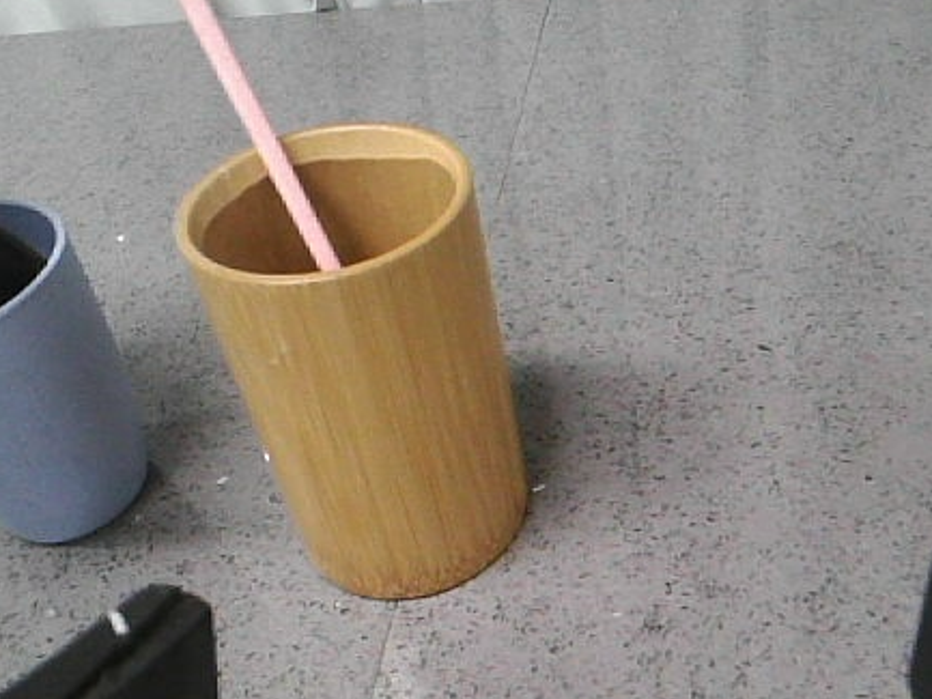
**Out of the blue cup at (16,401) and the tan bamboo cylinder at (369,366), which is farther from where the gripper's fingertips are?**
blue cup

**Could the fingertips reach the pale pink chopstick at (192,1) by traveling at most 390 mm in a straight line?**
Yes.

